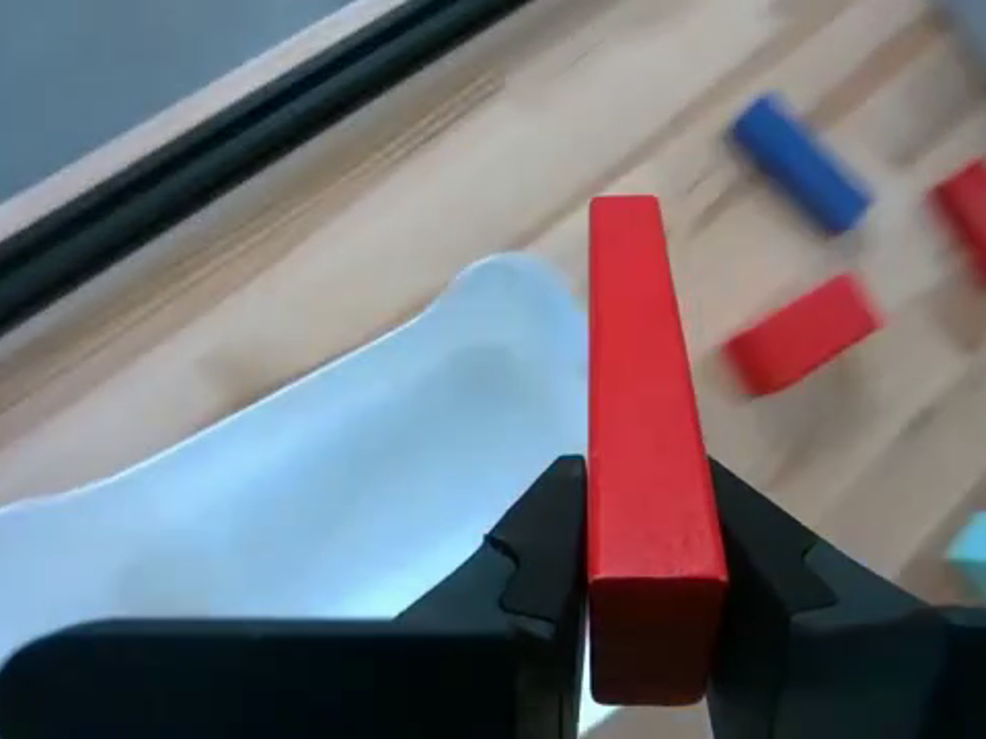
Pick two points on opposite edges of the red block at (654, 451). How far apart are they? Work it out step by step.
Actual span ≈ 1.5 cm
Endpoints: (590, 451), (705, 451)
Span in the image = 705 - 590 = 115 px
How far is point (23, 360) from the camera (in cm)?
25.7
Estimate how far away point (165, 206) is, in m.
0.27
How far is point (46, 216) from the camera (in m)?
0.26
